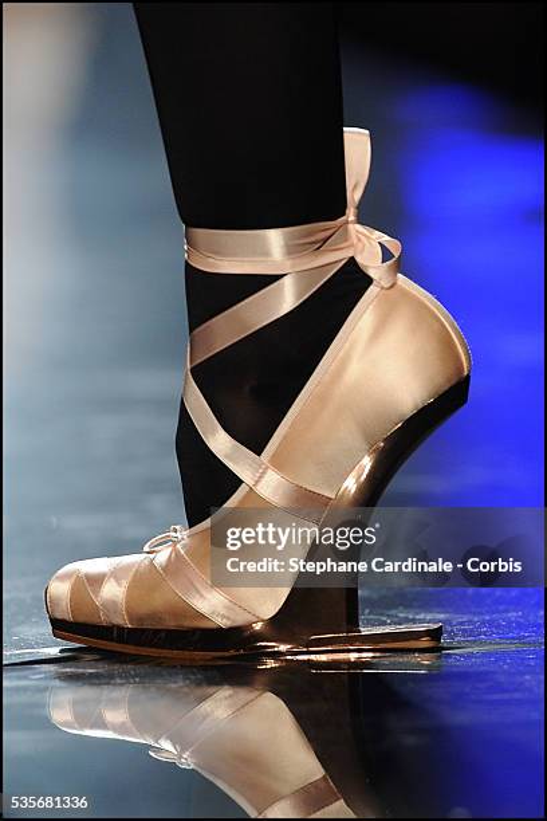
**Find the depth of the criss-cross ribbon strap at (275, 301).**
About 101.0cm

**Distance from camera to the satin ribbon at (306, 236): does it exceed 60cm?**
Yes

**how far apart the beige satin shoe at (299, 456) and the shoe toe at (77, 592)**
About 12.8cm

**Depth estimate for the beige satin shoe at (299, 456), please.**
About 99.9cm

**Find the distance between the shoe toe at (77, 592) and the camera.**
About 102.4cm

**Quick one: depth of the spot at pixel (381, 329)?**
About 101.9cm

**Please report the distance between the lens and the spot at pixel (225, 201).**
About 99.3cm

**Estimate the distance that separates the criss-cross ribbon strap at (275, 301) and the satin ribbon at (306, 236).**
About 3.4cm

